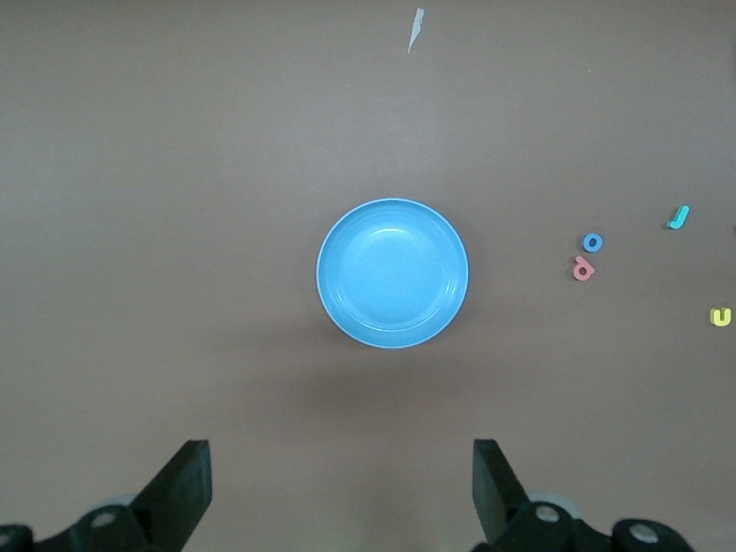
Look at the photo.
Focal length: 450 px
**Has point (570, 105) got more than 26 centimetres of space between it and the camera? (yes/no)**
Yes

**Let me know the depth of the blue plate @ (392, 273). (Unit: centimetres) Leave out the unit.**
59.9

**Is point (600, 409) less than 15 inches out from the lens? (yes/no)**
No

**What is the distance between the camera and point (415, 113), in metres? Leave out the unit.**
0.574

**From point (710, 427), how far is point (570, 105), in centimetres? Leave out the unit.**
49.7

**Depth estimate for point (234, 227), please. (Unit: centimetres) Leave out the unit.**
59.6

